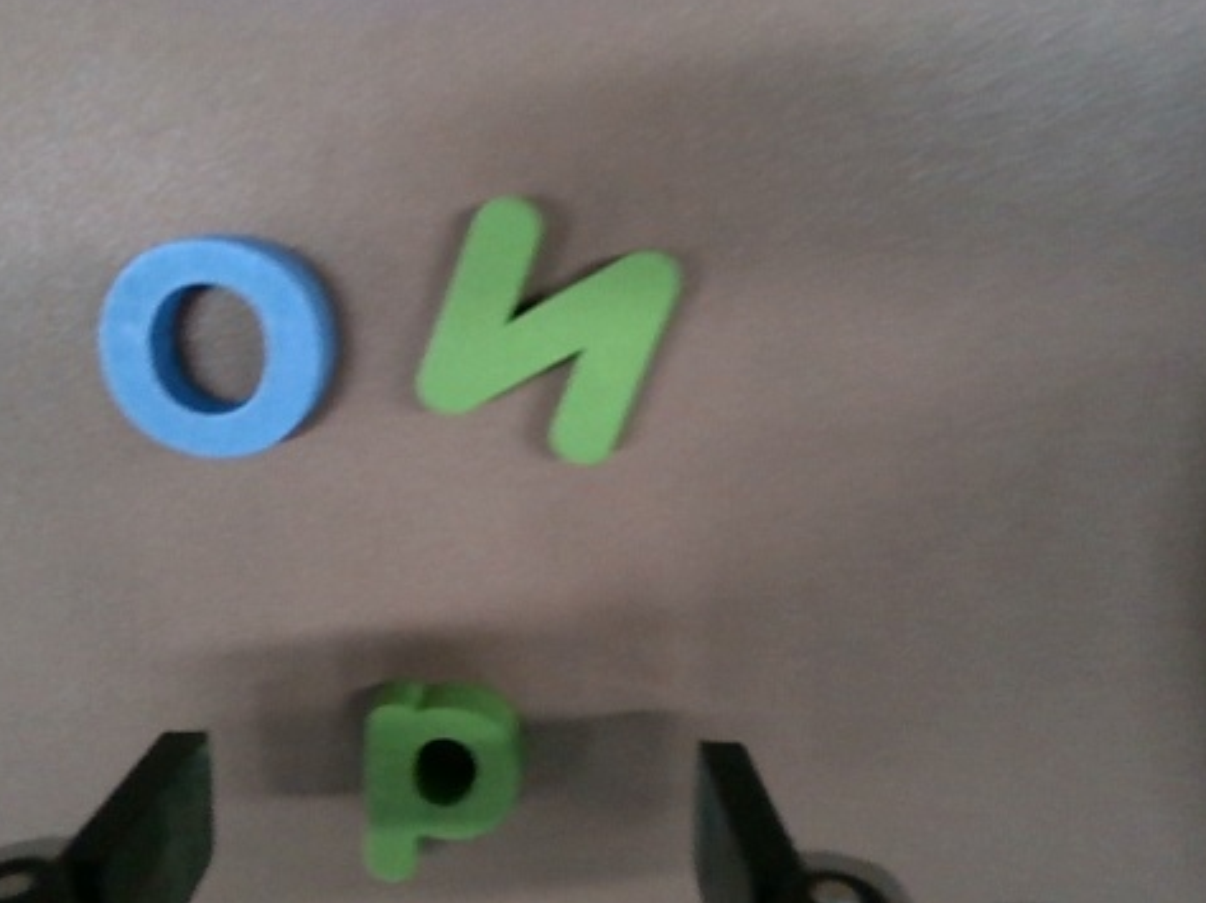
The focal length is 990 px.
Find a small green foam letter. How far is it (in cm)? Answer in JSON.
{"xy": [604, 321], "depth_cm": 13.7}
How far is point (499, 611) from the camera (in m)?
0.156
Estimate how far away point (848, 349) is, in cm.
14.3
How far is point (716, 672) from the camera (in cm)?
15.7
